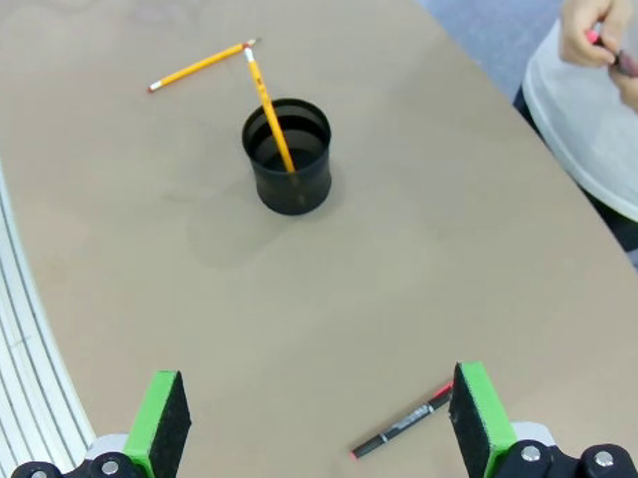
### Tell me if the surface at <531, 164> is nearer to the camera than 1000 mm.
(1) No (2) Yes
2

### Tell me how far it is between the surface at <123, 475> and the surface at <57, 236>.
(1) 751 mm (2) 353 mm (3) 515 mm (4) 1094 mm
3

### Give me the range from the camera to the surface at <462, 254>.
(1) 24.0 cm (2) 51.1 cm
2

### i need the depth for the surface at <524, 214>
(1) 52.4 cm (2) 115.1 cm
1

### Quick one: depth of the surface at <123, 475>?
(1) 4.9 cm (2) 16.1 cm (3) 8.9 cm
3

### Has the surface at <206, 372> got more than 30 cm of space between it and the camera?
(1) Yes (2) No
1

